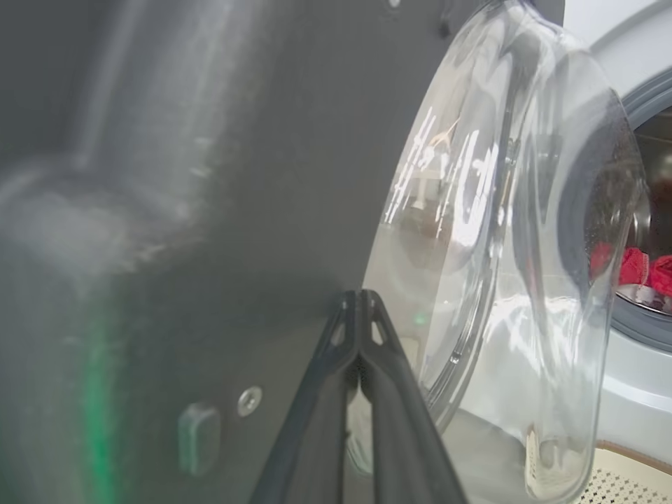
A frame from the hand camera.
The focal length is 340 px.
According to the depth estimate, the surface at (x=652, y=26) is 32 centimeters from the camera.
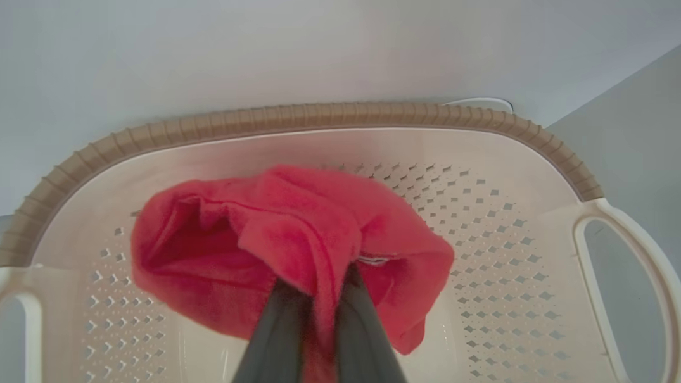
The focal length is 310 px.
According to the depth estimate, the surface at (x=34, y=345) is 13 centimeters from the camera.
